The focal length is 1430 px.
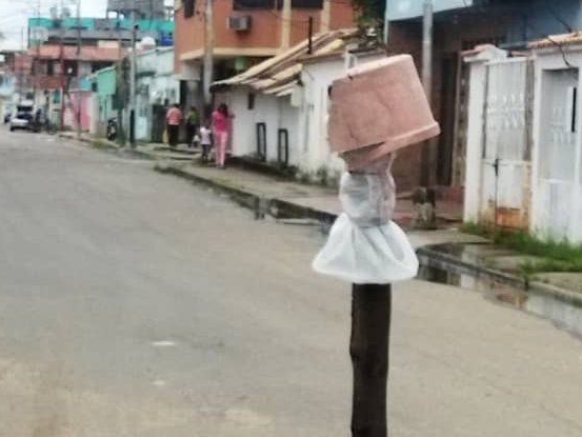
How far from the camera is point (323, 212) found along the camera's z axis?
84.2 feet

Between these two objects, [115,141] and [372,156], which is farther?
[115,141]

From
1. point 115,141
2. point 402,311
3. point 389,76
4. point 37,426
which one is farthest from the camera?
point 115,141

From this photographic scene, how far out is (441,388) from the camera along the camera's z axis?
30.7 ft

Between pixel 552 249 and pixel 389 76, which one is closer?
pixel 389 76

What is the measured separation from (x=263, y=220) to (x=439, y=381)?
1451 centimetres

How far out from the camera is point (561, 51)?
18268 mm

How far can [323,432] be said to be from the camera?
7994mm

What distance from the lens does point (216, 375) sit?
31.4 feet

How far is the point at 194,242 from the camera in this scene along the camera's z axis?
19253 mm

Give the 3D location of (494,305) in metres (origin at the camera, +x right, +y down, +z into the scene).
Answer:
(2.02, 0.87, 14.18)

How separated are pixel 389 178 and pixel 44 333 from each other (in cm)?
665

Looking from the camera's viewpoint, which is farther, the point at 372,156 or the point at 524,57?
the point at 524,57

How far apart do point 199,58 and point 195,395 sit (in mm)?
45664

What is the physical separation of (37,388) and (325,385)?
185cm

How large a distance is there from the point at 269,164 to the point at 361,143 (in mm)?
36430

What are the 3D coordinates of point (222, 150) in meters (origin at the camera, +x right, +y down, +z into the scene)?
(-2.04, -2.04, 42.50)

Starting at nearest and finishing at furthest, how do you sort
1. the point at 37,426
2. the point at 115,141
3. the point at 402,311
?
the point at 37,426, the point at 402,311, the point at 115,141

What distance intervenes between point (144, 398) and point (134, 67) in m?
53.2

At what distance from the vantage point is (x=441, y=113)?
28837 mm

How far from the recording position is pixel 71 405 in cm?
856

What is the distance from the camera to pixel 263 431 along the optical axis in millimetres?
7964

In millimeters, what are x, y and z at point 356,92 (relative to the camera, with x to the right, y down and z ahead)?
(220, -426, 4806)
